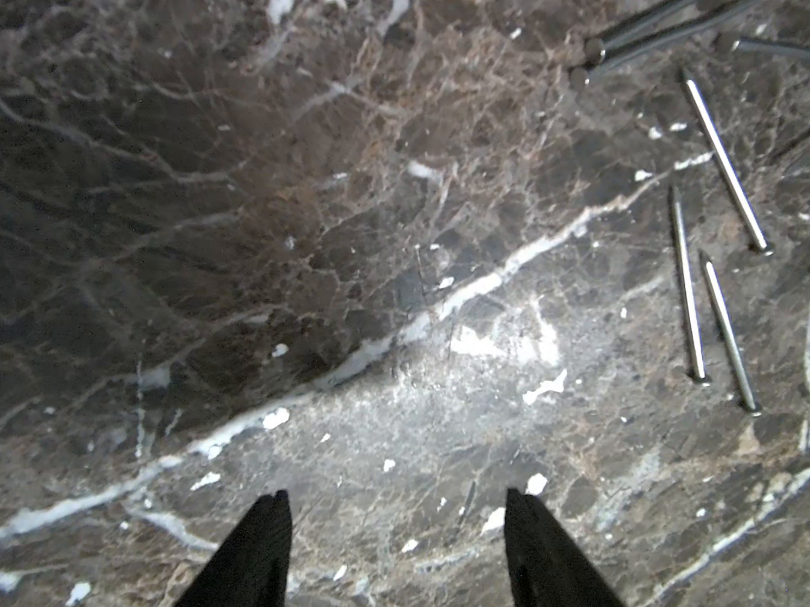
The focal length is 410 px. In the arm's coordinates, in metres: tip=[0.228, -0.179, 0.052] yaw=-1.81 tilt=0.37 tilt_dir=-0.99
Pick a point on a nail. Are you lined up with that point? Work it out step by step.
Nail: pixel (708, 267)
Spot straight below the gripper: (368, 421)
Error right in the image ≈ 0.130 m
Error up in the image ≈ 0.043 m
Image right, in the arm's axes = (cos(yaw), sin(yaw)) = (cos(-1.81), sin(-1.81)) = (-0.237, -0.972)
Image up, in the arm's axes = (-sin(yaw), cos(yaw)) = (0.972, -0.237)
Move = error right × image right + error up × image up = 0.130 × (-0.237, -0.972) + 0.043 × (0.972, -0.237) = (0.011, -0.137) m
Goal = tip + move = (0.228, -0.179) + (0.011, -0.137) = (0.239, -0.316) m
Distance to move = √(0.011² + (-0.137)²) = 0.137 m
Lined up (within 0.02 m)? 0.137 ≥ 0.02, so no
